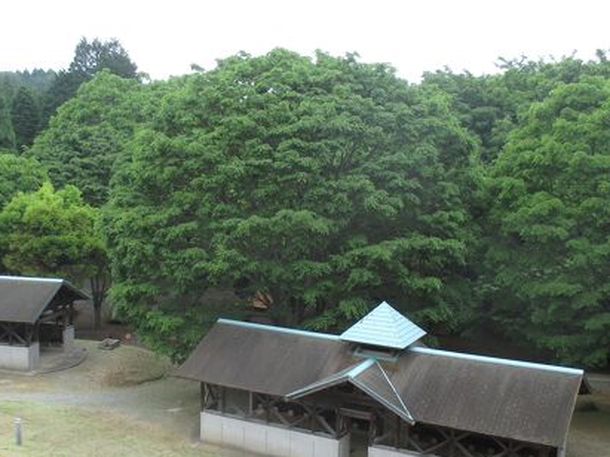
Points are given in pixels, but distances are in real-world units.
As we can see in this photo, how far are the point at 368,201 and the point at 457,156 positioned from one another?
15.8 ft

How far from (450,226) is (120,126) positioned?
27.2m

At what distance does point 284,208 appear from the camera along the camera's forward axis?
23915 millimetres

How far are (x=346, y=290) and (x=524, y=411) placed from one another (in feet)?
24.2

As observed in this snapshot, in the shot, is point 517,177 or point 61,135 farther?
point 61,135

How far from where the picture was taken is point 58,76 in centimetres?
6911

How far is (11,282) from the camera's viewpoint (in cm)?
3042

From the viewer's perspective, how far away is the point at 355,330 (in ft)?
69.7

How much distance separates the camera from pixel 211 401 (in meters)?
22.9

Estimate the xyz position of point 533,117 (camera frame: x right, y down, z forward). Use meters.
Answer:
(7.86, -3.80, 26.81)

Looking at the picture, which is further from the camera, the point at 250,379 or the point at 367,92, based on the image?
the point at 367,92

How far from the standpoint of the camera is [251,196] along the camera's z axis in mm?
24486

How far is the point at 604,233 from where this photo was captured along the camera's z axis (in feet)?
78.7

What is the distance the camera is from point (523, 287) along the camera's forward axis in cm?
2473

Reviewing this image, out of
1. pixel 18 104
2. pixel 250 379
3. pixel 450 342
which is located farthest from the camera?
pixel 18 104

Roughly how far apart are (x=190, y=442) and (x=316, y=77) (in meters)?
12.6

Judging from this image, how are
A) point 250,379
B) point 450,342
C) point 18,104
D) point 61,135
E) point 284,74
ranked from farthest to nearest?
point 18,104
point 61,135
point 450,342
point 284,74
point 250,379

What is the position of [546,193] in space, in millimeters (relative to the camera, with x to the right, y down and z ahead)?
(7693, -1097, 24688)

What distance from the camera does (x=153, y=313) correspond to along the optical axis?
25.2 meters

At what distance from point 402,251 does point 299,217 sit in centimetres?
359

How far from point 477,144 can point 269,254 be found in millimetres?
8864

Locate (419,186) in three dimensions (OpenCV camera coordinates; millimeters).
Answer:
(3638, -1342, 24542)

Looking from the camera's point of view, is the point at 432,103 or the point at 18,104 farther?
the point at 18,104
